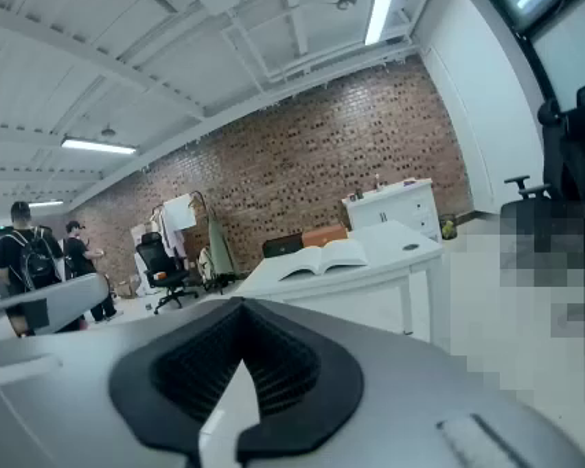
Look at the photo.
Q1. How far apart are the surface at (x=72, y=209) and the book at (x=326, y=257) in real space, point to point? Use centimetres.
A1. 672.7 centimetres

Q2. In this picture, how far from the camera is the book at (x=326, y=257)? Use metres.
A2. 0.858 metres

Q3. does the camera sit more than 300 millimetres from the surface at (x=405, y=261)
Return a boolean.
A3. true

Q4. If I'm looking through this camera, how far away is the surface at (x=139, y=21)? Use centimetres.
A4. 84.4 centimetres

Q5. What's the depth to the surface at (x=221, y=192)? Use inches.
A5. 119.3 inches

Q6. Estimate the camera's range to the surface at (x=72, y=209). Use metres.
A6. 3.682 metres

